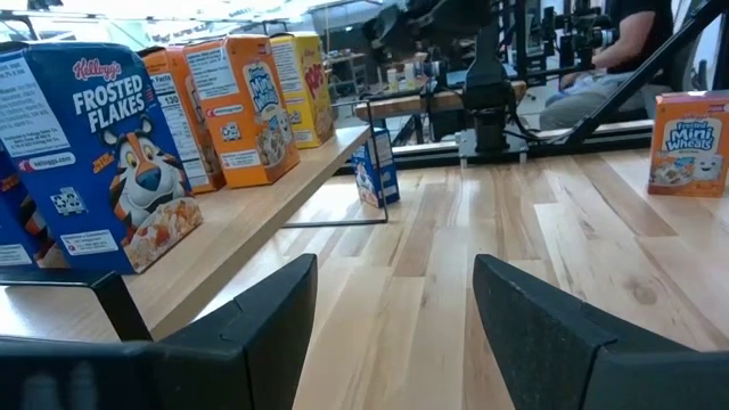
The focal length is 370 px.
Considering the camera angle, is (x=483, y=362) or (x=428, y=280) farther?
(x=428, y=280)

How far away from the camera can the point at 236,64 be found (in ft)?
0.939

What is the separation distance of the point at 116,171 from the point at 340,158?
0.216m

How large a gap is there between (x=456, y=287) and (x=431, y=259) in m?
0.065

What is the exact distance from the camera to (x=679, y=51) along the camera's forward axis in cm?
57.2

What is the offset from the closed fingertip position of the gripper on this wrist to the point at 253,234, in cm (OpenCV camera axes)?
(-8.2, -0.3, 12.5)

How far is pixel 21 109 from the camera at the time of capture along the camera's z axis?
0.565ft

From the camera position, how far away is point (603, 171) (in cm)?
58.3

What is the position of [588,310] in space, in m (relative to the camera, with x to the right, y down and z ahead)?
(0.043, 0.020, 0.072)

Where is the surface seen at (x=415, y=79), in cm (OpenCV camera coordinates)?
(26.6, -70.8, 202.2)

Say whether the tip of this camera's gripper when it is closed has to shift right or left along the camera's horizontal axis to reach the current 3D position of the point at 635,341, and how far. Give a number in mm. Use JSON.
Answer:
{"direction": "right", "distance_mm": 34}

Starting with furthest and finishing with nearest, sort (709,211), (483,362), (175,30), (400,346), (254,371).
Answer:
(175,30)
(709,211)
(400,346)
(483,362)
(254,371)

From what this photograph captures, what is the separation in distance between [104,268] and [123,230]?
0.028 m

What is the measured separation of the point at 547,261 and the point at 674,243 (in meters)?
0.132

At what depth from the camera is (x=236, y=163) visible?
0.318m

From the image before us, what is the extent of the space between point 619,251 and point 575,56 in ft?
5.164

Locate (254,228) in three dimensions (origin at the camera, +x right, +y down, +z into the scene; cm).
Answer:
(-7.4, 1.3, 24.2)

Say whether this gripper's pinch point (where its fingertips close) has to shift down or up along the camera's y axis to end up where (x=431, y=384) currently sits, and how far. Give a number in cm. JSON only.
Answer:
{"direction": "down", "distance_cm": 11.7}

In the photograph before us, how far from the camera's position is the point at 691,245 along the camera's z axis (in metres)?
0.376

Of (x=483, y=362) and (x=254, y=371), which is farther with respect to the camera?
(x=483, y=362)

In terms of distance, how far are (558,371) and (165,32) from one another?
14.229 feet

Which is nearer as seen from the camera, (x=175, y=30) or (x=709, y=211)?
(x=709, y=211)

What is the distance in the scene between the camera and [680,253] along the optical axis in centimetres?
36.8

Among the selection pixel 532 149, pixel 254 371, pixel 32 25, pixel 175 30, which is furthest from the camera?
pixel 175 30

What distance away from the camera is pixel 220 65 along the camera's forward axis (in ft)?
0.934

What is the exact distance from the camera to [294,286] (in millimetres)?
82

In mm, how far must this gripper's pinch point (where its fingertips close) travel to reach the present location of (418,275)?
317
